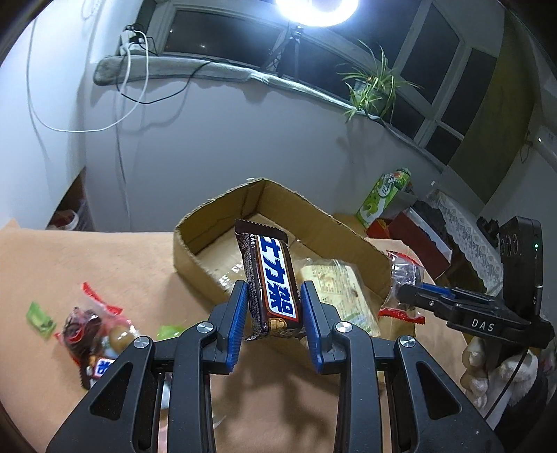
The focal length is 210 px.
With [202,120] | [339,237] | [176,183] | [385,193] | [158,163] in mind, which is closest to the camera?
[339,237]

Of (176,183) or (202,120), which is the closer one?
(202,120)

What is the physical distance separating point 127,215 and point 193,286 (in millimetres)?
605

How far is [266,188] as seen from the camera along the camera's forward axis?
0.974 feet

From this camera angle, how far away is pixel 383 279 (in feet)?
0.888

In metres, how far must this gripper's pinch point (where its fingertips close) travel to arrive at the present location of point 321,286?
0.093

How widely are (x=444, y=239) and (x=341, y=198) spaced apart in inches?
22.14

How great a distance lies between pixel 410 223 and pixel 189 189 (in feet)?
2.650

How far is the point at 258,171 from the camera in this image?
0.662 metres

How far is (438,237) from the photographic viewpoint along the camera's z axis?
0.758m

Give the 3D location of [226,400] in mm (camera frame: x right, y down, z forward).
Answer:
(-42, 145, 139)

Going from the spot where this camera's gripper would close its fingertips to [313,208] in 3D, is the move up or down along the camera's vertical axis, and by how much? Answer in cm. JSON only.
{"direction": "up", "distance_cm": 6.6}

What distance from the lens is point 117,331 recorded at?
131mm

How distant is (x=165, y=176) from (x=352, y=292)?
595mm

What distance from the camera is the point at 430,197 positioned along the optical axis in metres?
1.030

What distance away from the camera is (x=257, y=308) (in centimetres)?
10.3

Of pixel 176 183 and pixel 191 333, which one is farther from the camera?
pixel 176 183

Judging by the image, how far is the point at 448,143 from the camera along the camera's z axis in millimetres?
1419

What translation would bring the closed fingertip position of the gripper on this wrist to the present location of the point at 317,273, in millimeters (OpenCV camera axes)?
(46, 10, 93)

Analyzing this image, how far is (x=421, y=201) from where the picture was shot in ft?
3.093

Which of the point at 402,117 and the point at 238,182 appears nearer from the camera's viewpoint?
the point at 238,182

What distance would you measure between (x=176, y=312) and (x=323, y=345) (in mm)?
164

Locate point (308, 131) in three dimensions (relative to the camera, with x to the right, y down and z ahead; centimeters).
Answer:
(10.3, -30.8, 60.3)

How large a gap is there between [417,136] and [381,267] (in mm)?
2104

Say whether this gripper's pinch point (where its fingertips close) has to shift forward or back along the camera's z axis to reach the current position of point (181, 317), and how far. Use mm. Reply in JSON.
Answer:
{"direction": "forward", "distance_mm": 50}

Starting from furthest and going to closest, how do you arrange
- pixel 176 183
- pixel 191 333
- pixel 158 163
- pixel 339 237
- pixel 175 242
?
pixel 176 183 → pixel 158 163 → pixel 339 237 → pixel 175 242 → pixel 191 333

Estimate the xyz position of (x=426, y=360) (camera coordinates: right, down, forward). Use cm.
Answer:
(5.4, 4.6, 5.1)
